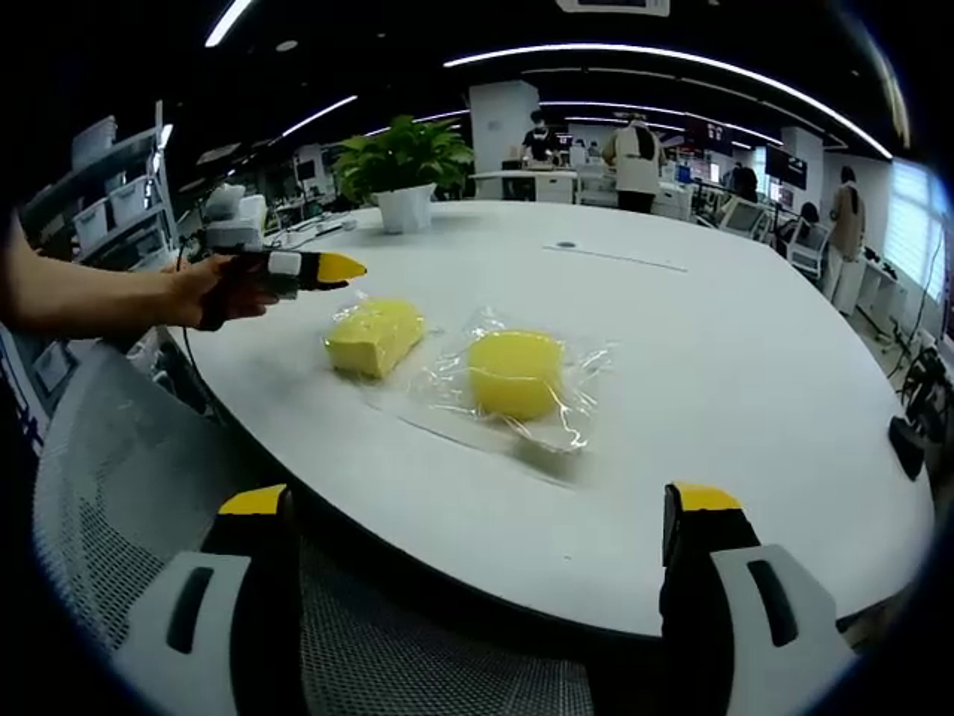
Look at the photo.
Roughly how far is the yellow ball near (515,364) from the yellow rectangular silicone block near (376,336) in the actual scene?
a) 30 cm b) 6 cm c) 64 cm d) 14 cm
d)

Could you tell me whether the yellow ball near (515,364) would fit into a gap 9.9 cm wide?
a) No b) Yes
b)

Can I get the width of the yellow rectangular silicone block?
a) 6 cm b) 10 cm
b)

